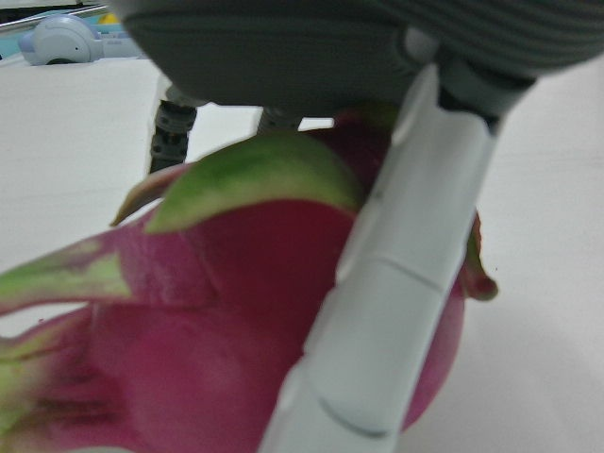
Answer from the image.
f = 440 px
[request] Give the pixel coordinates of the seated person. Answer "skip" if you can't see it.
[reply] skip
[request] Where in the image do you see the pale tabletop, and how far from the camera (in cm)? Answer "skip" if you can't see it.
[reply] (85, 151), 38.2 cm
[request] Point (457, 44) — depth? Reply in plain English.
[reply] Point (457, 44) sits about 6.6 cm away.
[request] The dragon fruit at (217, 311) is how far from the camera? Reply in plain English. Answer "skip" if you can't see it.
[reply] 8.8 cm from the camera.
[request] Please tell me the depth of point (153, 272) as seen from the camera. Reply in plain English.
[reply] Approximately 8.9 cm.
